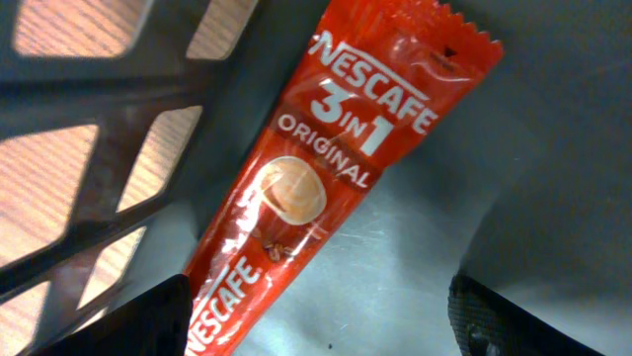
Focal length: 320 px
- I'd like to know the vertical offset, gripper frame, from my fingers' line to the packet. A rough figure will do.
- Up: 65 mm.
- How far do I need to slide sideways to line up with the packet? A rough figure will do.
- Right: 17 mm.
